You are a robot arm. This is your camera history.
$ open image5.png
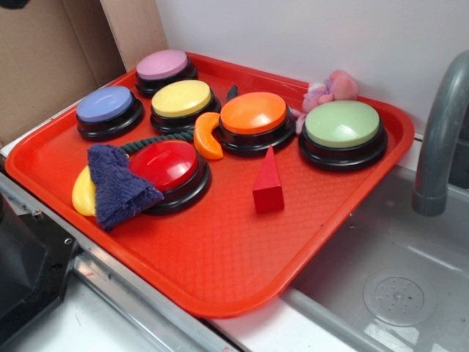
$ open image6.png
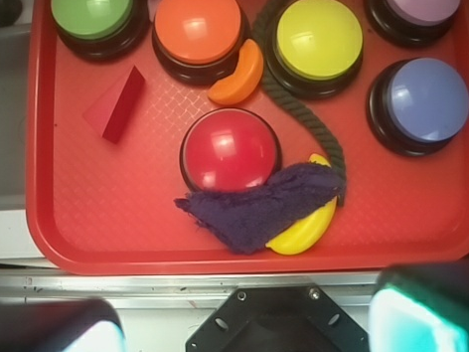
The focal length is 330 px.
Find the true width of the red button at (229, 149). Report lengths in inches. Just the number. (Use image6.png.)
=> 3.0
